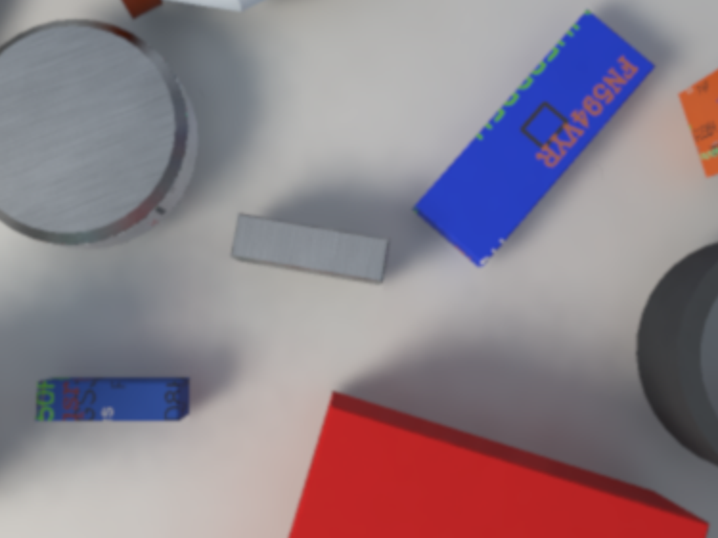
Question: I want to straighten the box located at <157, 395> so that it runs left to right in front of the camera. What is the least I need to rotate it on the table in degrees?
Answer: 0

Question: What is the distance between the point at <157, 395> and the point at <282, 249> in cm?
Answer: 7

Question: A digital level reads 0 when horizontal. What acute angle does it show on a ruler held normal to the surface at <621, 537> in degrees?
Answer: 90

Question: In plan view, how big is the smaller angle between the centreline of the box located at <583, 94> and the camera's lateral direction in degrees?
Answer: 49

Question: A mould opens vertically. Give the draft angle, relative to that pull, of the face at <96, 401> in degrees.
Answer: 90

